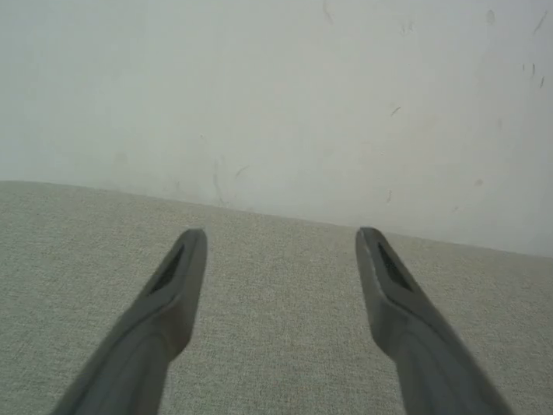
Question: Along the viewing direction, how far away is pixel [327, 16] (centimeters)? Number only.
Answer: 46.4

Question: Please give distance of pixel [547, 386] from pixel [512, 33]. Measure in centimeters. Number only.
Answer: 40.8

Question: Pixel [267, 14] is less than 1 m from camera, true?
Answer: yes

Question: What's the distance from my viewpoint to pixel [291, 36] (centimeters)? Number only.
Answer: 48.0

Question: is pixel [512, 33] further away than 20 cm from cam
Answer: yes

